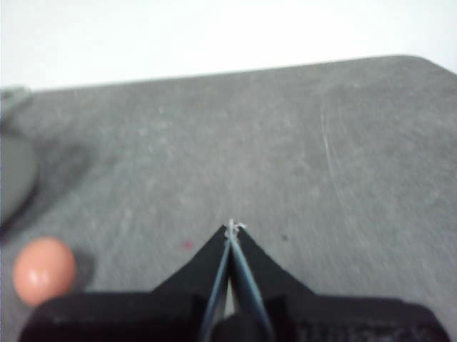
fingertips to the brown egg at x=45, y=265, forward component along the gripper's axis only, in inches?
3.6
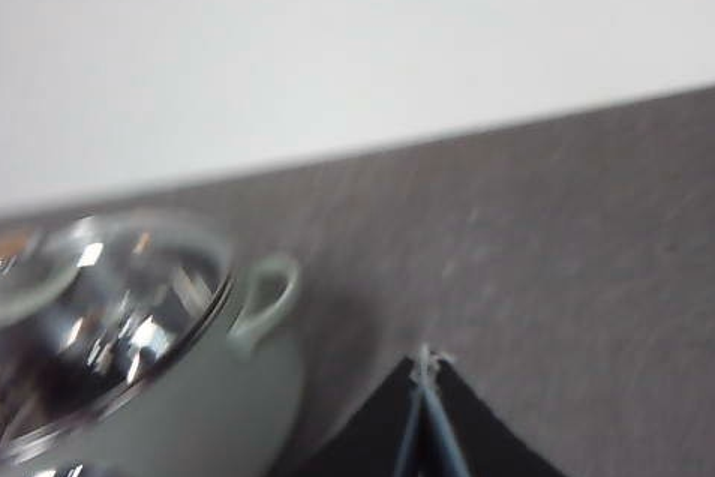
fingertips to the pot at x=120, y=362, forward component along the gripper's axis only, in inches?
13.0
